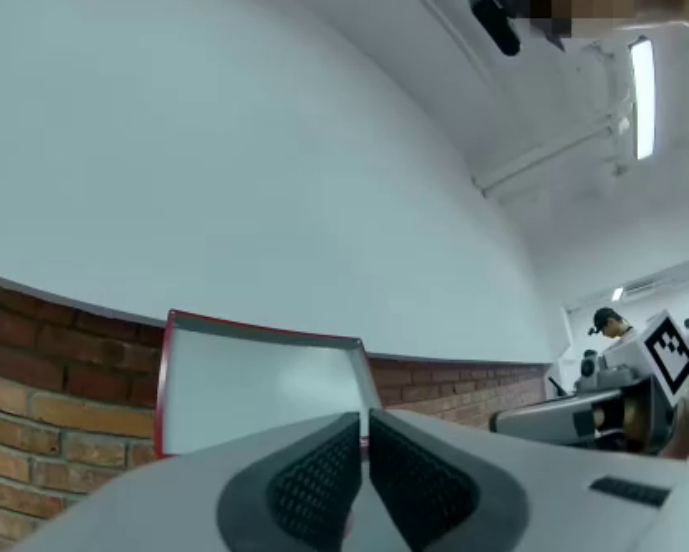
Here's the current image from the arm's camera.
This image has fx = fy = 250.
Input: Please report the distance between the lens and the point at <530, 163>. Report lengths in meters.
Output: About 1.566m from the camera.
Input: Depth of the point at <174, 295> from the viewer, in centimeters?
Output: It's about 35.0cm away.
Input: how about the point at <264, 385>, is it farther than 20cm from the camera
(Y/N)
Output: Y.
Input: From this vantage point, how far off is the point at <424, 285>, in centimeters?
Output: Close to 81.6cm.
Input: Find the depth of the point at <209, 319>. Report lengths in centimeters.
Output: It's 35.2cm away.
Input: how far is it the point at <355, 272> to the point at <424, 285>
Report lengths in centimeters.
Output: ~31.8cm
